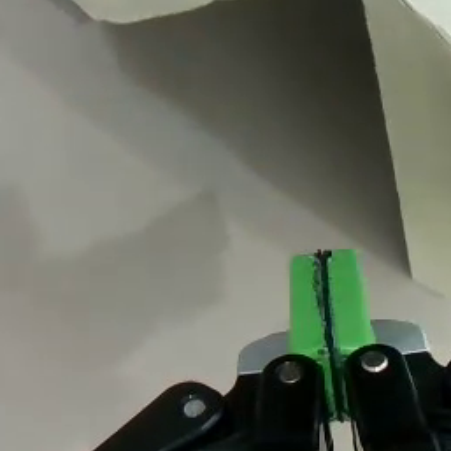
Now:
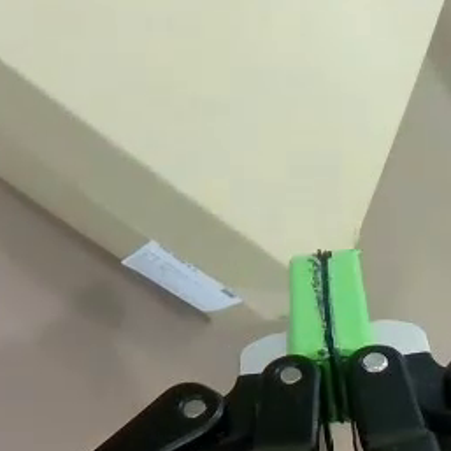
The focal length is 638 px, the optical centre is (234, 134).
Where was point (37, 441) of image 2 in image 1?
out of view
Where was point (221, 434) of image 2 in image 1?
on the gripper
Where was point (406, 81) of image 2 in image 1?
out of view
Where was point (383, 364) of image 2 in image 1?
on the gripper
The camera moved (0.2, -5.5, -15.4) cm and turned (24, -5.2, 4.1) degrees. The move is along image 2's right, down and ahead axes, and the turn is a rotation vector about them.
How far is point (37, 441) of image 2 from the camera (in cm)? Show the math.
In image 1: out of view, so can't triangulate
Depth by eye ≈ 28.3 cm
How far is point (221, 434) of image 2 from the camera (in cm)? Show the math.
In image 1: it moves with the camera, so can't triangulate
Depth by eye ≈ 10.4 cm
